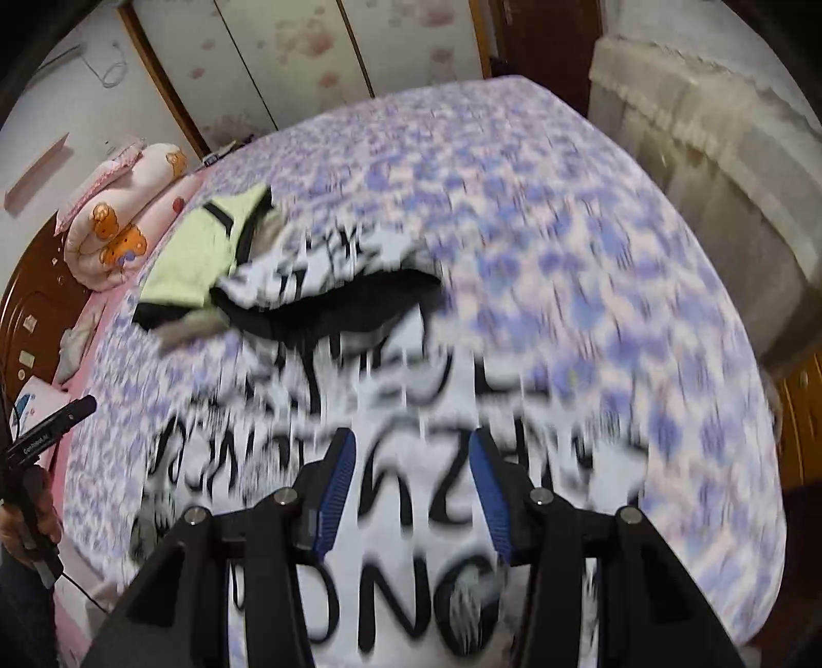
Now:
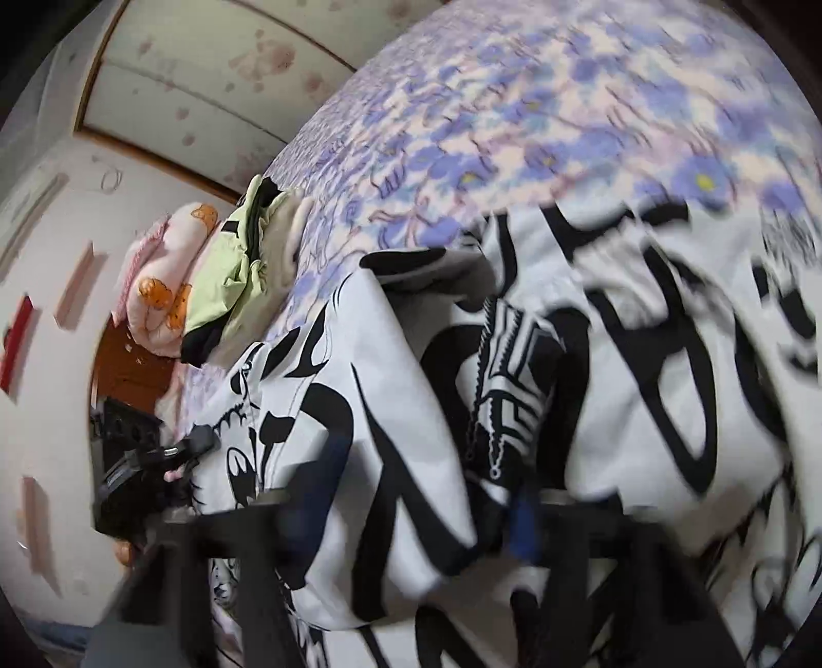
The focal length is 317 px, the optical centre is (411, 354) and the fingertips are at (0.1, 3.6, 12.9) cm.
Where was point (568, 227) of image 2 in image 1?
[484, 380]
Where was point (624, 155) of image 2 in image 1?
[537, 343]
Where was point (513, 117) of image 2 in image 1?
[484, 272]
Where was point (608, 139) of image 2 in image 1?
[533, 325]
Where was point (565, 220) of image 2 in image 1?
[484, 374]
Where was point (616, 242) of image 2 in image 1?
[505, 400]
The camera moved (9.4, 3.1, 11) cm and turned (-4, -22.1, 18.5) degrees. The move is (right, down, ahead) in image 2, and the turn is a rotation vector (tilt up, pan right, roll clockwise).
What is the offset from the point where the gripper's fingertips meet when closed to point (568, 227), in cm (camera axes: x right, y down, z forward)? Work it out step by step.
In image 1: (484, 380)
Lens distortion: too large to triangulate
Estimated depth ~ 14.6 cm
Right of the camera ~ 8.5 cm
Down from the camera ~ -6.8 cm
Offset = (right, down, depth) - fingertips = (8.5, -6.8, 14.6) - (0.1, 3.6, 12.9) = (8.4, -10.4, 1.7) cm
If I closed now, would that point be between the fingertips? no
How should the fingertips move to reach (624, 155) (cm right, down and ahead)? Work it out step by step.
In image 1: (537, 343)
Lens distortion: too large to triangulate
Estimated depth ~ 12.9 cm
Right of the camera ~ 12.8 cm
Down from the camera ~ -11.9 cm
Offset = (right, down, depth) - fingertips = (12.8, -11.9, 12.9) - (0.1, 3.6, 12.9) = (12.7, -15.5, 0.0) cm
If I closed now, would that point be between the fingertips? no
